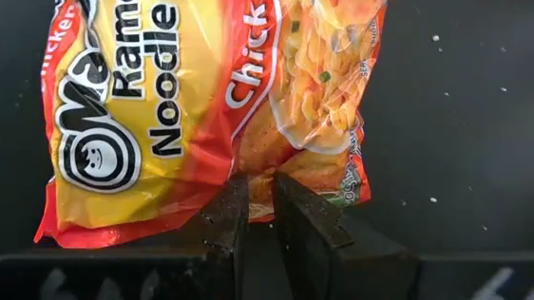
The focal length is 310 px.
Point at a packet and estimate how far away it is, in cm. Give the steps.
Location: (212, 51)
Edge pixels: (44, 103), (358, 103)
Size in the image = 358 - 44 = 314 px
Real size ≈ 9.0 cm
Distance = focal length * real size / size in the image = 310 * 9.0 / 314 = 8.9 cm
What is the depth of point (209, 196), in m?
0.089
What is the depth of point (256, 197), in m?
0.096
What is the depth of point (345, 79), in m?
0.093
